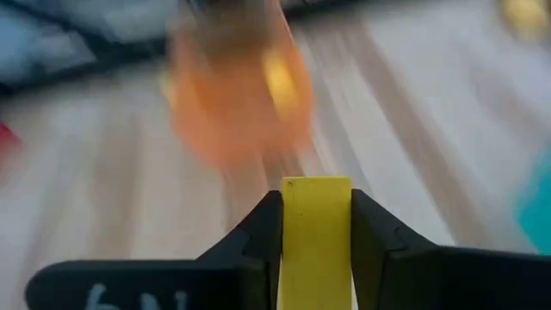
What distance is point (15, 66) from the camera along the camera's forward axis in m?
0.422

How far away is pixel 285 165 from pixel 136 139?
0.187 metres

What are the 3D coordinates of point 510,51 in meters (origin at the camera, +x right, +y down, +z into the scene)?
(0.257, -0.116, 0.305)

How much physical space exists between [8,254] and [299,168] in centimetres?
29.6

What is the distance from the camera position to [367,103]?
299 millimetres

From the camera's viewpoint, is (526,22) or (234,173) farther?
(526,22)

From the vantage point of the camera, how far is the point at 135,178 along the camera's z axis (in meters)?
0.296

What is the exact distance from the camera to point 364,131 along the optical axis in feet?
0.916

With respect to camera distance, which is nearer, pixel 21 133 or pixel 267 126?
pixel 267 126

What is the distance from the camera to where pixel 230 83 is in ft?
1.143

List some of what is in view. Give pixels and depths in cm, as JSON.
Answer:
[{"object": "yellow block", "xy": [316, 241], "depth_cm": 9.1}]

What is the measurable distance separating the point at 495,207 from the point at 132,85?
44.1 cm

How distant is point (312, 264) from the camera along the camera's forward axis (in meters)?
0.090

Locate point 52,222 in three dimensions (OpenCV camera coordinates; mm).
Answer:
(-230, 67, 283)

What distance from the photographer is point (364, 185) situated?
0.808ft

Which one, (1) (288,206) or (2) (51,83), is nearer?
(1) (288,206)

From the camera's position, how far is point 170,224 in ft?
0.847

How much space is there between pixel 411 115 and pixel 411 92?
0.111 ft
